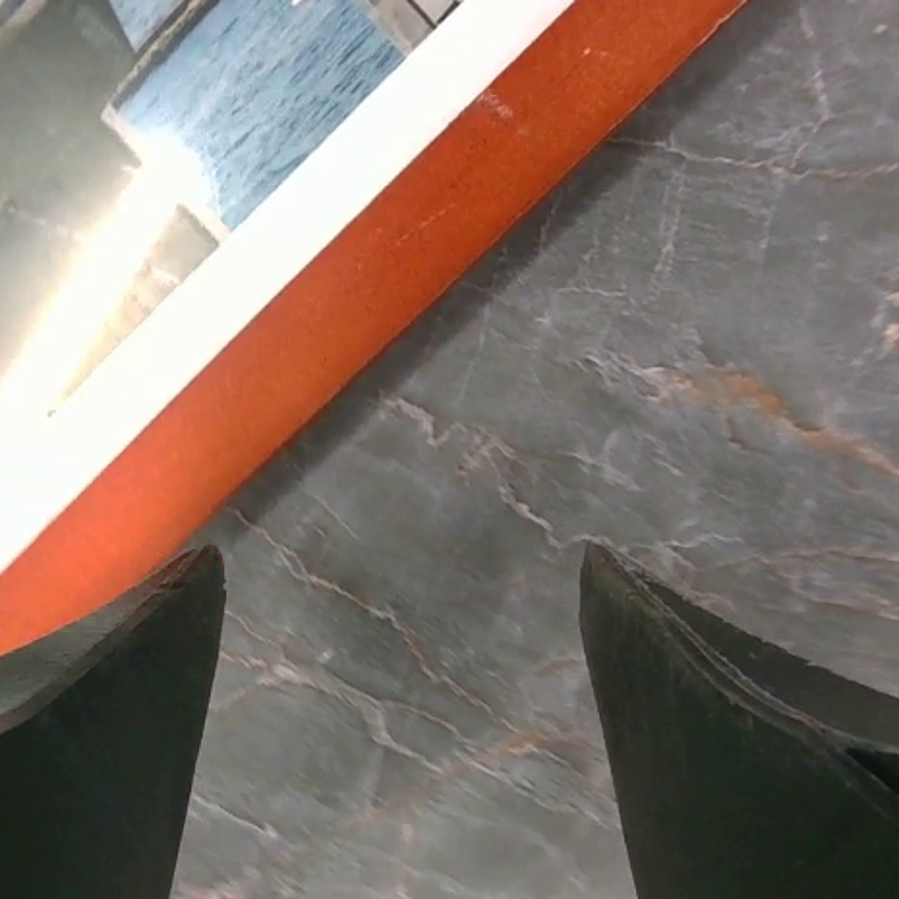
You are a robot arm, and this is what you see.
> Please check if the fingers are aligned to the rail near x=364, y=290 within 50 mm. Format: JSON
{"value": true}
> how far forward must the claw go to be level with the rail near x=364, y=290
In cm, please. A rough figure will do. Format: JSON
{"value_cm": 4}
